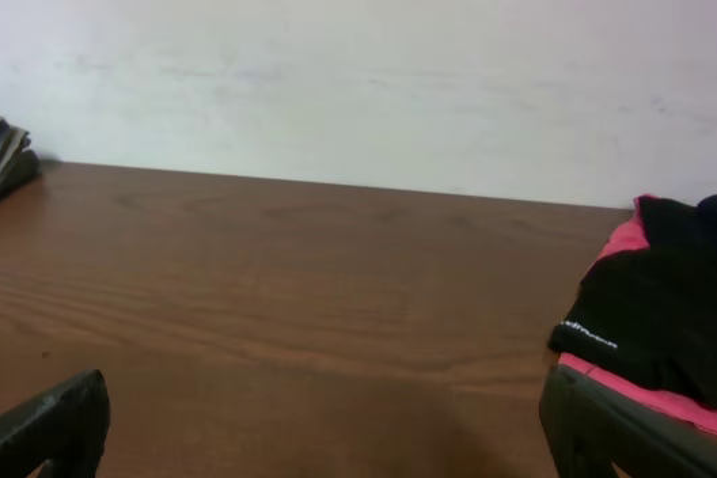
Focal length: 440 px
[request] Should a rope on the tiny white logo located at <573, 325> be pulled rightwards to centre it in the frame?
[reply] no
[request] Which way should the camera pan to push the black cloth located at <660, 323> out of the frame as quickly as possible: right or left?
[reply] left
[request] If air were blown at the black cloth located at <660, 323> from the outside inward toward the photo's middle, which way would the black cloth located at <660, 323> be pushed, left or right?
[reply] left
